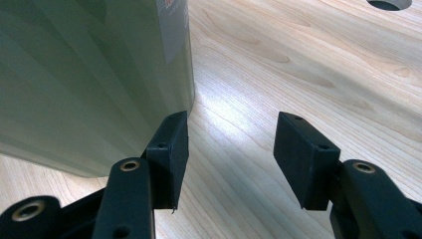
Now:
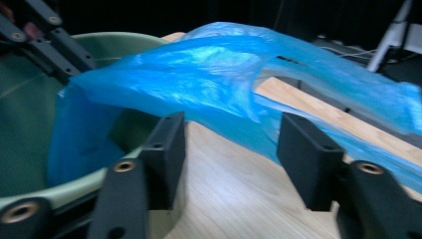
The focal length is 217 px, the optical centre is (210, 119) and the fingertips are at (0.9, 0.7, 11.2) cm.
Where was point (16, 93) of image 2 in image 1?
out of view
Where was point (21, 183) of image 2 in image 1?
out of view
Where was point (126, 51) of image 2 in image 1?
out of view
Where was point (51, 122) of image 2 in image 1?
out of view
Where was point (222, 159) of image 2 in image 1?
[242, 48]
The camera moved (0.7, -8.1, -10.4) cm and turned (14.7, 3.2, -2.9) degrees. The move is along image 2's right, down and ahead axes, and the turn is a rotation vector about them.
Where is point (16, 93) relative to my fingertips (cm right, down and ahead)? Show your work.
Same point in image 1: out of view, so can't triangulate
Depth ≈ 22.6 cm
Right of the camera ≈ -20.4 cm
Down from the camera ≈ -2.7 cm
From the fingertips = (right, down, depth) - fingertips = (-20.4, -2.7, 22.6) - (0.9, 0.7, 11.2) = (-21.3, -3.4, 11.4) cm
Would closing now pinch that exact spot? no
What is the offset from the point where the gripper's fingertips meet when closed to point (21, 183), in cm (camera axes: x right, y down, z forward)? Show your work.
Same point in image 1: out of view, so can't triangulate
Depth ≈ 23.5 cm
Right of the camera ≈ -20.7 cm
Down from the camera ≈ 7.1 cm
From the fingertips = (right, down, depth) - fingertips = (-20.7, 7.1, 23.5) - (0.9, 0.7, 11.2) = (-21.6, 6.4, 12.3) cm
Would closing now pinch that exact spot? no
